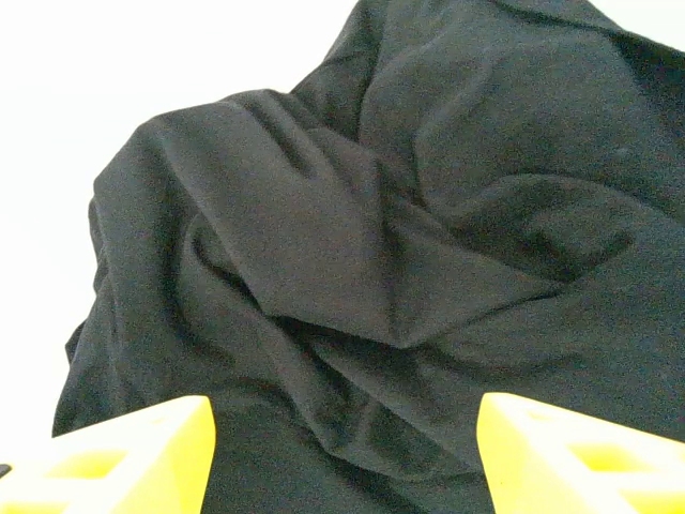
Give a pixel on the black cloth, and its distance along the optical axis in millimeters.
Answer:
(407, 236), 214 millimeters

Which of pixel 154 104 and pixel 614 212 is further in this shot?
pixel 154 104

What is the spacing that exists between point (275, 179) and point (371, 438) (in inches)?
5.45

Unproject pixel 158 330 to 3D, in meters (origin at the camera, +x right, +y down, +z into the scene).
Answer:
(-0.099, 0.040, 0.233)

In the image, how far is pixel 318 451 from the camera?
23.4 centimetres

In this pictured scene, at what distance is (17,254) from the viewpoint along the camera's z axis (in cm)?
42.8

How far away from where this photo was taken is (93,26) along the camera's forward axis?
17.38 inches

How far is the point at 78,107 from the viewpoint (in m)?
0.426

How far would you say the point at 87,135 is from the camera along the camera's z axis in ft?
1.349

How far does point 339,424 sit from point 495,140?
16.5 cm

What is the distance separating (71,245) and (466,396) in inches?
14.69

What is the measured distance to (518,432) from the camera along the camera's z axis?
73 mm

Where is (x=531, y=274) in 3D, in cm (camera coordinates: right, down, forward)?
(9.3, 0.8, 20.0)

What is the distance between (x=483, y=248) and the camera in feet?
0.707

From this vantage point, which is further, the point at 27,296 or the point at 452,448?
the point at 27,296

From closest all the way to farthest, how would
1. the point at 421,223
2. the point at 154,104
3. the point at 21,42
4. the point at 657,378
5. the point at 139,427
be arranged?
the point at 139,427 → the point at 657,378 → the point at 421,223 → the point at 154,104 → the point at 21,42

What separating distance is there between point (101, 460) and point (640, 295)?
20.5 cm

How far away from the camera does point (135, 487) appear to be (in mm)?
61
